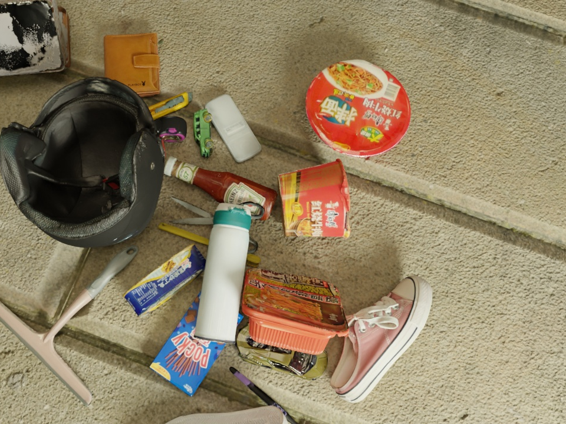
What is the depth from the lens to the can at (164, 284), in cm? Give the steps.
Edges: (131, 306), (201, 254)
Physical span across the view ~ 14.6 cm
Apparent span = sqrt((201 - 131)**2 + (306 - 254)**2) = 87 px
Focal length ~ 540 px
Distance from the camera = focal length * physical span / apparent span = 540 * 14.6 / 87 = 90.6 cm
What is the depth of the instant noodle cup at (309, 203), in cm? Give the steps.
Edges: (337, 159), (337, 237)
Physical span across the view ~ 13.4 cm
Apparent span = 237 - 159 = 78 px
Distance from the camera = focal length * physical span / apparent span = 540 * 13.4 / 78 = 92.8 cm
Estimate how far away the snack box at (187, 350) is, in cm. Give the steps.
Edges: (199, 295), (151, 368)
Physical span across the view ~ 14.6 cm
Apparent span = sqrt((199 - 151)**2 + (368 - 295)**2) = 87 px
Distance from the camera = focal length * physical span / apparent span = 540 * 14.6 / 87 = 90.6 cm
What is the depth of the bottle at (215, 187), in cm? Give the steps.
Edges: (165, 164), (273, 207)
Physical span across the view ~ 20.6 cm
Apparent span = sqrt((273 - 165)**2 + (207 - 164)**2) = 116 px
Distance from the camera = focal length * physical span / apparent span = 540 * 20.6 / 116 = 95.9 cm
